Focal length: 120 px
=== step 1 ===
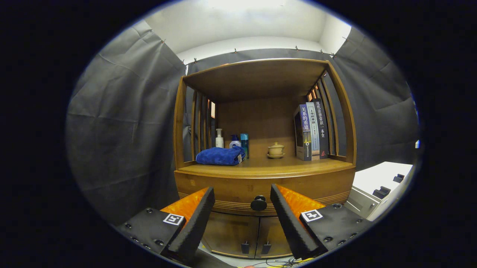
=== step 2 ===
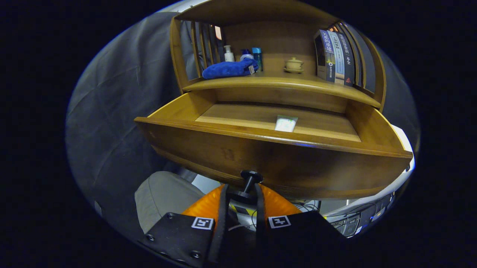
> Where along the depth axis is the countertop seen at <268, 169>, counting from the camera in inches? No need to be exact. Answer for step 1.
13
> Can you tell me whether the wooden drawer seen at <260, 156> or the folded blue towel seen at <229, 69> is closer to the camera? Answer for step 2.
wooden drawer
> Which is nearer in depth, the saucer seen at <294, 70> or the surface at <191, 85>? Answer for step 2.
surface at <191, 85>
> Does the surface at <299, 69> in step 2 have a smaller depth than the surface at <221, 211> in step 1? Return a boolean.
False
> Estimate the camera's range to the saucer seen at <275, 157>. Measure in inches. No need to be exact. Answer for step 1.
21
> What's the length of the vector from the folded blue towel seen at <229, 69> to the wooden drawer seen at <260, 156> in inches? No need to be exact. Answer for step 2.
14
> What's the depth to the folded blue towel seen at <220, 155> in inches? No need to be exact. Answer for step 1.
17
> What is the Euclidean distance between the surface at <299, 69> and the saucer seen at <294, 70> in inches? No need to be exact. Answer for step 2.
1
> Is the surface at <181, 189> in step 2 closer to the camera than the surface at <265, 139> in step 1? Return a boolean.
True
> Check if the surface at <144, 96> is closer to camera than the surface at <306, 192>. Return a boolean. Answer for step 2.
False
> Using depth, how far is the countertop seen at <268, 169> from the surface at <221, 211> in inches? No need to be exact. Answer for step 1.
8
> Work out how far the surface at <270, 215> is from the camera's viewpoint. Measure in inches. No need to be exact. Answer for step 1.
10
